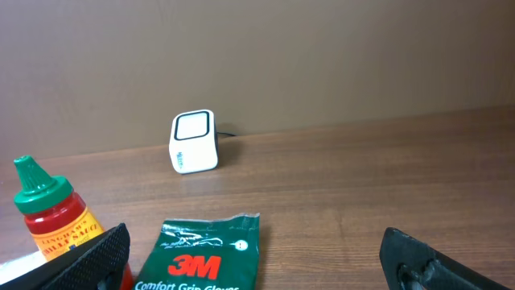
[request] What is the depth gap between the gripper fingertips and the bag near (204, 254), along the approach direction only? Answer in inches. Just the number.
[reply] 6.0
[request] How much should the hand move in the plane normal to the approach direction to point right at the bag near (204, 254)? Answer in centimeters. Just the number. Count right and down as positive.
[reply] [-6.0, 17.5]
